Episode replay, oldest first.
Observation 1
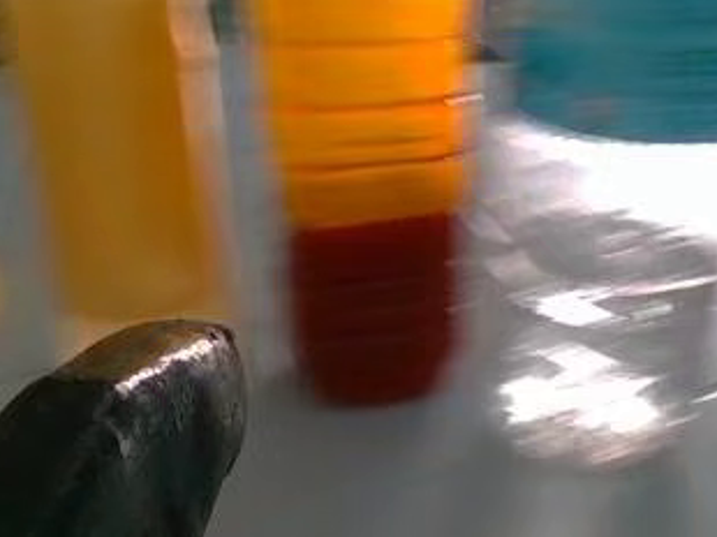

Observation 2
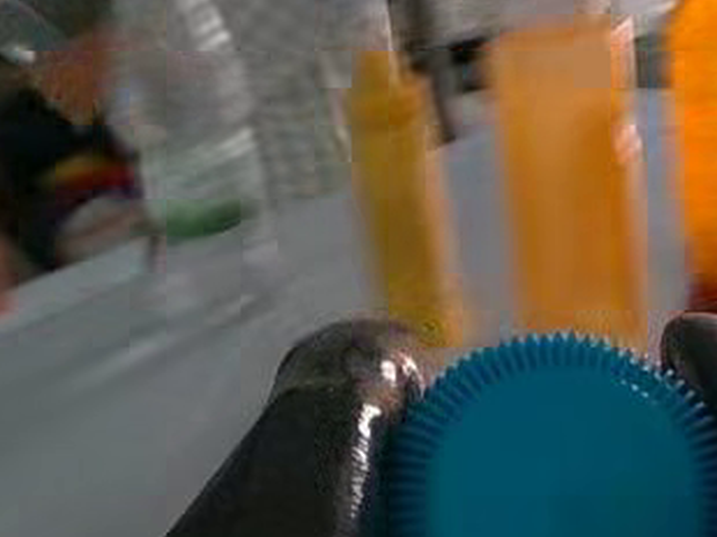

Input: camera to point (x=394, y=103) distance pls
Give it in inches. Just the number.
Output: 15.7
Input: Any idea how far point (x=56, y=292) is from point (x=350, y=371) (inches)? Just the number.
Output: 25.2
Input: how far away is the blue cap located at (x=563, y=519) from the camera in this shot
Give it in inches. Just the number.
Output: 2.8
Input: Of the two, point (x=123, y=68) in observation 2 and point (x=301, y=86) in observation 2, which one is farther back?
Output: point (x=301, y=86) in observation 2
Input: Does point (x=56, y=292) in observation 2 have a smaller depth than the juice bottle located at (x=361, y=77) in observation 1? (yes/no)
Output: No.
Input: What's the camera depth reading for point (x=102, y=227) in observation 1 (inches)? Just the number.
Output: 10.4
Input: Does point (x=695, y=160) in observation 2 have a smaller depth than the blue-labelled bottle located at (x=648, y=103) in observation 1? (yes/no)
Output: No.
